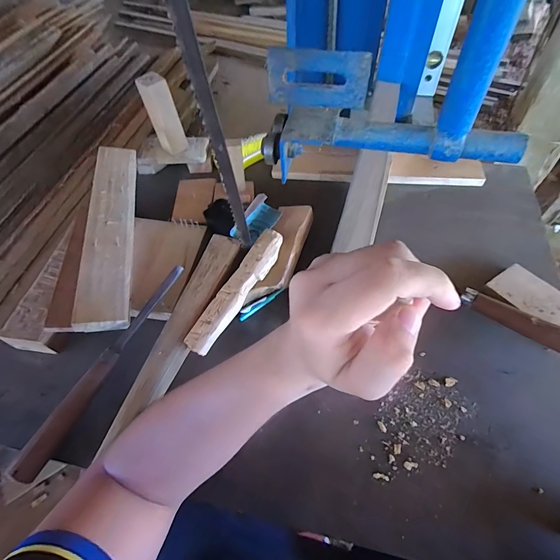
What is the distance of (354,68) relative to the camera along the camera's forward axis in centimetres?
30.6

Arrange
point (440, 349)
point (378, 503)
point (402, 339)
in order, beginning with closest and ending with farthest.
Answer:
point (402, 339), point (378, 503), point (440, 349)

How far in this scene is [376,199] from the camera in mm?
525

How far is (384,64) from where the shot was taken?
687 mm

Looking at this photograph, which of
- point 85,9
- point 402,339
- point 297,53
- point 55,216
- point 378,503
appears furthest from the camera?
point 85,9

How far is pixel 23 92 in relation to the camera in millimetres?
1116

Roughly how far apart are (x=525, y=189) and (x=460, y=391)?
0.390 meters

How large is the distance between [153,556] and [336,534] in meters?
0.175

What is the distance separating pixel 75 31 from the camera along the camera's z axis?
47.74 inches

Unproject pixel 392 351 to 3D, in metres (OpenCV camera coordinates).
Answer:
(0.053, 0.033, 0.156)

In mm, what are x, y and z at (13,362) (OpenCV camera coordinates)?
(-359, 112, 447)

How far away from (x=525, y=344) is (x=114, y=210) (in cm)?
63.2

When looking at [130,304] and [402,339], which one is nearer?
[402,339]

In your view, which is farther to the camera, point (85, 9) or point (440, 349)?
point (85, 9)

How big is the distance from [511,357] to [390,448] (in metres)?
0.205

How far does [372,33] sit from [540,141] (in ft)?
2.051

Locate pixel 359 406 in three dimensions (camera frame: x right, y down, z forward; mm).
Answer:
(97, 155, 403)

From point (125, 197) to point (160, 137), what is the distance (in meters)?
0.144

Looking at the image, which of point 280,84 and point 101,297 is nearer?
point 280,84

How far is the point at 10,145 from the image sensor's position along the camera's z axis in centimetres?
113.0

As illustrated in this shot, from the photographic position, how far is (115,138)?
144.4cm

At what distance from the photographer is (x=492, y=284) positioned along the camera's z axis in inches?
18.41

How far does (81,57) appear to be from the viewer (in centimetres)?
122.7
